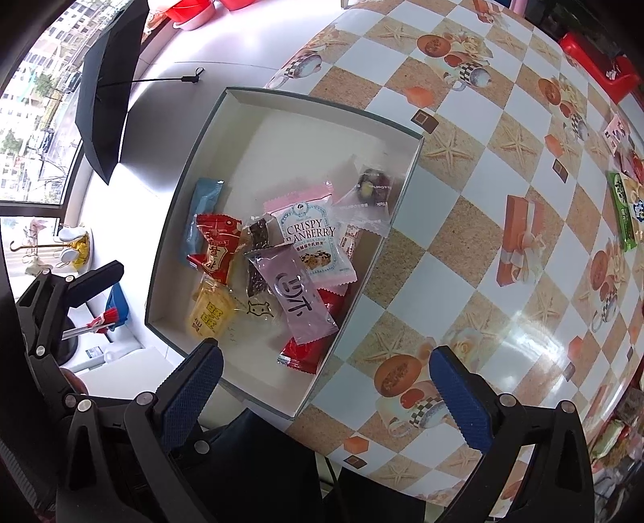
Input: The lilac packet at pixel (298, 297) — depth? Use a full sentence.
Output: From the viewpoint of this photo, the lilac packet at pixel (298, 297) is 18.9 cm away.
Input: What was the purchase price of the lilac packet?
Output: The photo cannot show what the lilac packet cost.
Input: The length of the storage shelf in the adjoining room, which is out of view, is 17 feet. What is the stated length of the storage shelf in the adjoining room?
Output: The stated length of the storage shelf is 17 feet.
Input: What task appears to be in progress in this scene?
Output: Sorting or picking up packaged snacks
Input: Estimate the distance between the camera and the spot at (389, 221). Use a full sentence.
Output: Measured from the camera, the spot at (389, 221) is 18.0 cm away.
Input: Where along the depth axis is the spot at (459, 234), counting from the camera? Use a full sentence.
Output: Looking through the camera, the spot at (459, 234) is about 20.4 cm away.
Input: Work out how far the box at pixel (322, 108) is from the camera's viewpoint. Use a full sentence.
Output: The photo places the box at pixel (322, 108) at a depth of 19.3 cm.
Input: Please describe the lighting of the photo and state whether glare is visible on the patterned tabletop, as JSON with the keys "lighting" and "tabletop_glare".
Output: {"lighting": "bright", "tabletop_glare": true}
